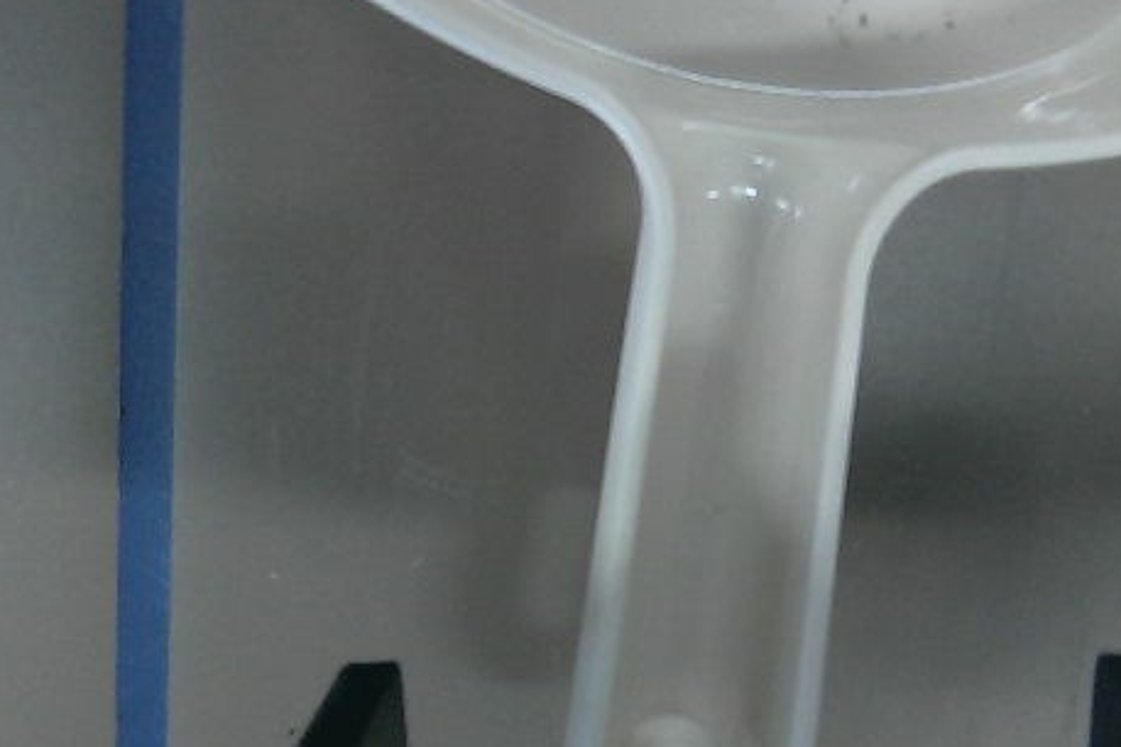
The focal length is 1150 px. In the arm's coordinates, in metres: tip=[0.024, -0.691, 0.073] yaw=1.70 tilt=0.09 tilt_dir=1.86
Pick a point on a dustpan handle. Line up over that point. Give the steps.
Dustpan handle: at (718, 552)
Spot straight below the gripper: (745, 676)
Offset right in the picture ≈ -0.004 m
Offset up in the picture ≈ 0.020 m
Picture right, in the arm's axes = (cos(yaw), sin(yaw)) = (cos(1.70), sin(1.70)) = (-0.129, 0.992)
Picture up, in the arm's axes = (-sin(yaw), cos(yaw)) = (-0.992, -0.129)
Move = offset right · picture right + offset up · picture up = -0.004 · (-0.129, 0.992) + 0.020 · (-0.992, -0.129) = (-0.019, -0.007) m
Target = tip + move = (0.024, -0.691) + (-0.019, -0.007) = (0.005, -0.698) m
Distance to move = √((-0.019)² + (-0.007)²) = 0.02025 m
Lined up to begin with (within 0.02 m)? 0.02025 ≥ 0.02, so no
